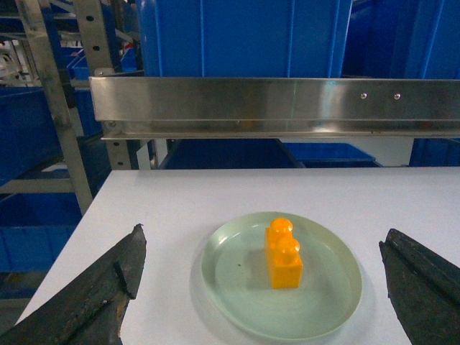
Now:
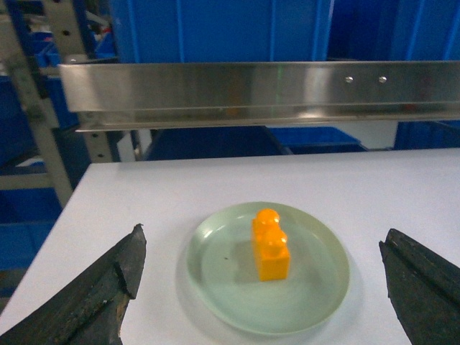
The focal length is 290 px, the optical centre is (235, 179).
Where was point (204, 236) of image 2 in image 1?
[219, 242]
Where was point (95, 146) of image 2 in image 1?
[116, 154]
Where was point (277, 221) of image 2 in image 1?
[290, 229]
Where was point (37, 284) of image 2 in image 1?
[58, 282]
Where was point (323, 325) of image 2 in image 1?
[334, 334]
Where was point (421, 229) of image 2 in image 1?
[435, 245]
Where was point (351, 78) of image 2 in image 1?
[365, 95]
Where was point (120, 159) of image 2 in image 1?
[138, 168]
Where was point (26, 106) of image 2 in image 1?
[54, 115]
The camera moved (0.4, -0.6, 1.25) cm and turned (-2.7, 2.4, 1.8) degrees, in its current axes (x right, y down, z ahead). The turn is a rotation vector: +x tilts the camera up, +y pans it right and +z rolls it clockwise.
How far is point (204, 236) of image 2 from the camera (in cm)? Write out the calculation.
Match in image 1: (219, 242)
Lens distortion: small
Without the rotation = (219, 242) rotated by (2.7, -2.4, -1.8) degrees = (209, 229)
Shift in y = 229 − 236 = -7 px, too small to triangulate
Depth ≈ 36.3 cm
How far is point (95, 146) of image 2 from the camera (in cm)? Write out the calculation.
Match in image 1: (116, 154)
Lens distortion: small
Without the rotation = (116, 154) rotated by (2.7, -2.4, -1.8) degrees = (100, 144)
Shift in x = 100 − 95 = 5 px, too small to triangulate
Depth ≈ 62.0 cm
